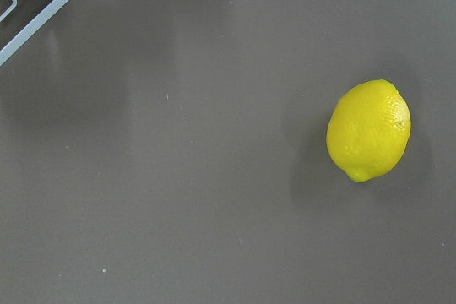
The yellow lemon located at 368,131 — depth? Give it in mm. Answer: 311 mm
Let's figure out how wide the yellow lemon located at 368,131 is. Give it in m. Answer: 0.077 m
